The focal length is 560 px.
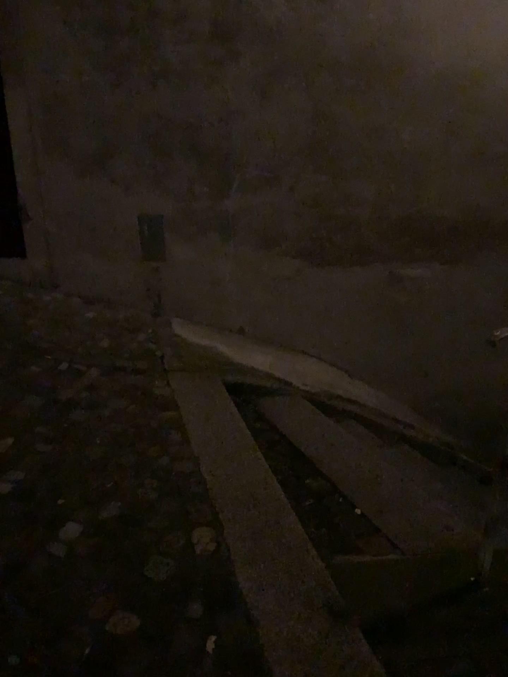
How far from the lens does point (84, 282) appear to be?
3.75 meters

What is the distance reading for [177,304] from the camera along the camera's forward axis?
376 cm

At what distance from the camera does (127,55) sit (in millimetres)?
3242

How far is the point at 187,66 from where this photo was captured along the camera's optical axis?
3.22 metres

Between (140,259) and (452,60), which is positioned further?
(140,259)

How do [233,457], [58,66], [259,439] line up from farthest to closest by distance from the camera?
[58,66]
[259,439]
[233,457]

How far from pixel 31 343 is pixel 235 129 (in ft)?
5.55

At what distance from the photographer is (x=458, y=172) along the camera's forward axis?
3.21 m

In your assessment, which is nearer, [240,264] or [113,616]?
[113,616]

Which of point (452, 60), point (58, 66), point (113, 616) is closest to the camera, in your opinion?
point (113, 616)

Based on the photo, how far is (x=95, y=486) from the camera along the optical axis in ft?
6.72

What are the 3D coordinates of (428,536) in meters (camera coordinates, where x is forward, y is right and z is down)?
(2.08, 0.65, 0.76)

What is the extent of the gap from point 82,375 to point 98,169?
1381 millimetres

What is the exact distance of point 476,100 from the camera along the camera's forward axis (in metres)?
3.06

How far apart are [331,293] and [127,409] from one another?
1.57m

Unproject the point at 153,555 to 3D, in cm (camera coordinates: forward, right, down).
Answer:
(174, -31, 69)

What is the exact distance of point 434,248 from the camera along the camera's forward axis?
3395 mm

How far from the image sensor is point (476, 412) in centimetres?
372

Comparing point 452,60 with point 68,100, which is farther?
point 68,100

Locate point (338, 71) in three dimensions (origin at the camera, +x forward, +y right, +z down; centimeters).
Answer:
(311, 47, -144)

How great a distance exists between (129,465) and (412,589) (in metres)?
1.12

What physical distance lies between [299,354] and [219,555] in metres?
2.09

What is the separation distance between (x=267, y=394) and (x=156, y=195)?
55.9 inches
